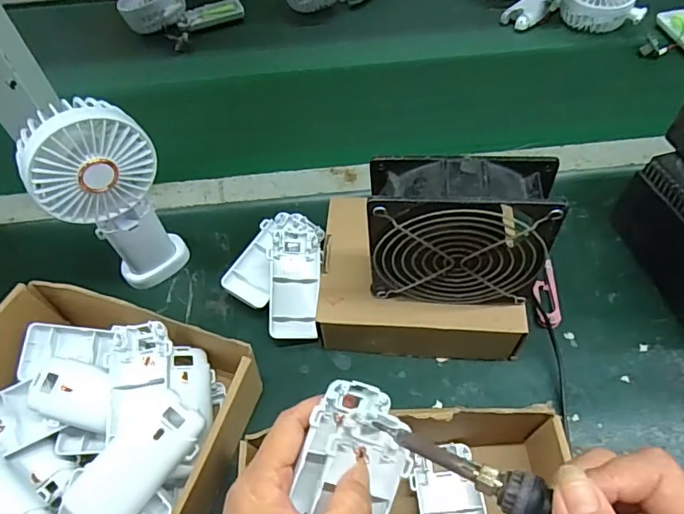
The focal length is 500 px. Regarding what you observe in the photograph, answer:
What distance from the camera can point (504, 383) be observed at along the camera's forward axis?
0.410 meters

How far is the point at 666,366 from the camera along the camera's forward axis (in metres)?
0.415

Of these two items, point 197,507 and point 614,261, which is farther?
point 614,261

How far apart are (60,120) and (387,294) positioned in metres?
0.260

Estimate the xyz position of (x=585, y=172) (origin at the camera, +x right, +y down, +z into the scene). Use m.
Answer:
(0.255, -0.088, 0.527)

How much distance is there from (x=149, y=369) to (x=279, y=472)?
15.9cm

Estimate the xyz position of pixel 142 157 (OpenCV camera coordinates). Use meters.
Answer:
(-0.150, -0.074, 0.378)

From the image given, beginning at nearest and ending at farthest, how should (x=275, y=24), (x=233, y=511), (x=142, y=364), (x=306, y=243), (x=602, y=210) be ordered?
(x=233, y=511), (x=142, y=364), (x=306, y=243), (x=602, y=210), (x=275, y=24)

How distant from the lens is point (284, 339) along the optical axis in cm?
42.6

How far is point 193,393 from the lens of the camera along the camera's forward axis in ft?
1.228

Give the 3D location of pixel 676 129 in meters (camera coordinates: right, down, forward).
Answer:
(0.284, -0.108, 0.428)

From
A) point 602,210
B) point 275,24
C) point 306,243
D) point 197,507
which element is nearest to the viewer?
point 197,507

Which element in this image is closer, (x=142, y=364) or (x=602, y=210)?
(x=142, y=364)

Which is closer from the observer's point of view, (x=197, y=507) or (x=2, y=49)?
(x=197, y=507)

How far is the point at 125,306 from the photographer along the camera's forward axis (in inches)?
15.92

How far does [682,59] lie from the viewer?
0.650 m

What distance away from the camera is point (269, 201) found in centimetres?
52.6

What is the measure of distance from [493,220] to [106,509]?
0.300 meters

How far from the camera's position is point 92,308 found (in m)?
0.408

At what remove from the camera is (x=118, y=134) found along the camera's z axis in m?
0.352

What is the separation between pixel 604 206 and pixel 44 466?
21.44 inches

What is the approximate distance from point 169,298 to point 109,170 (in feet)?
0.490

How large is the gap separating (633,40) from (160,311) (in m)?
0.678
